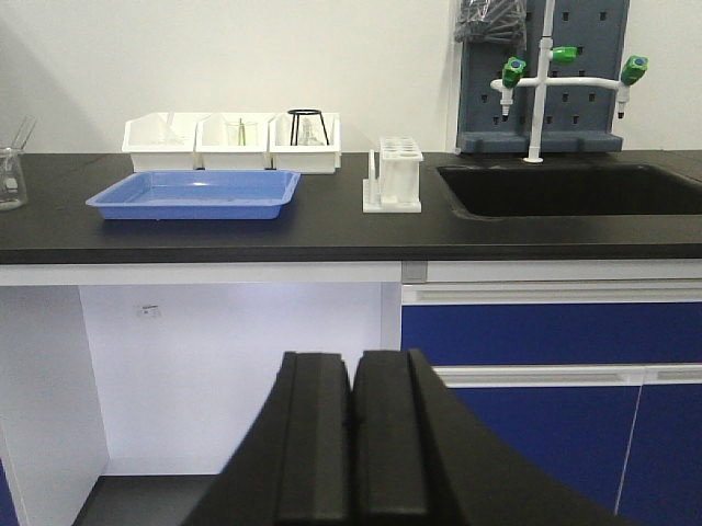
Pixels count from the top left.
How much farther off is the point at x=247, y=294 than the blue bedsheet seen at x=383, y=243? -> No blue bedsheet in view, so I can't say.
rack visible? -> Yes.
Depth reading at the point at x=337, y=381? -> Roughly 0.1 m.
